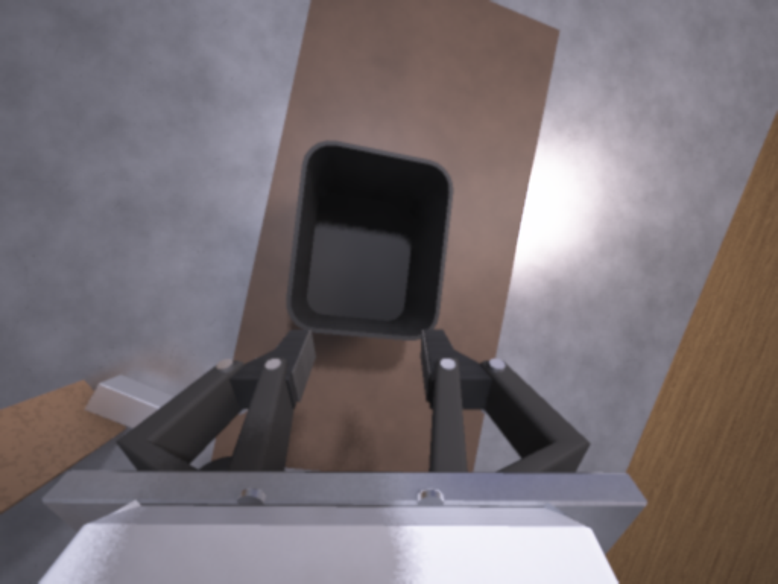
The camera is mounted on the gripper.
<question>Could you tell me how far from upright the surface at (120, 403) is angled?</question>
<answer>89 degrees</answer>
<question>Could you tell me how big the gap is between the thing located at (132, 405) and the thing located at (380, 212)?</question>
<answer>16.5cm</answer>
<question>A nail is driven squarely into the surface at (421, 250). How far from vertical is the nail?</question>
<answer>90 degrees</answer>
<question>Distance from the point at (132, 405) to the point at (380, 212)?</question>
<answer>32.2cm</answer>
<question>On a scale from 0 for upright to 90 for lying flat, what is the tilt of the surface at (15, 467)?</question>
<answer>0 degrees</answer>
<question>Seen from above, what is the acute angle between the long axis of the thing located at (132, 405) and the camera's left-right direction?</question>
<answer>28 degrees</answer>
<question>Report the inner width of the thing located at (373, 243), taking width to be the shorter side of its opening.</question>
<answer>11.5cm</answer>
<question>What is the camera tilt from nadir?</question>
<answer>10 degrees</answer>
